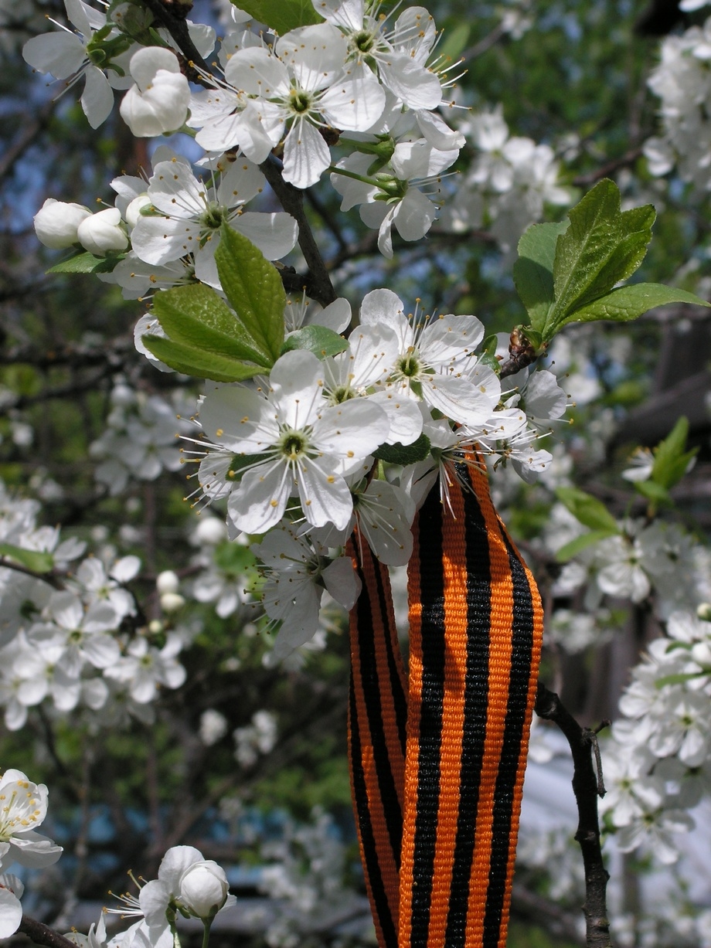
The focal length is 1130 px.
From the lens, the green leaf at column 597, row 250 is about twenty-four centimetres away.
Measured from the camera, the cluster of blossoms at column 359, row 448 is twenty-one centimetres away.
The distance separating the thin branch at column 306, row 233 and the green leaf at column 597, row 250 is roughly six centimetres.
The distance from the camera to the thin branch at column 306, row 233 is twenty-four centimetres.
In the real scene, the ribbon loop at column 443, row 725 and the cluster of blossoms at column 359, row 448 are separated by six centimetres, point to point.
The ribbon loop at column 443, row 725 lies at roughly twenty-two centimetres from the camera.
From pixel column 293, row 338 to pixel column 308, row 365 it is one centimetre.
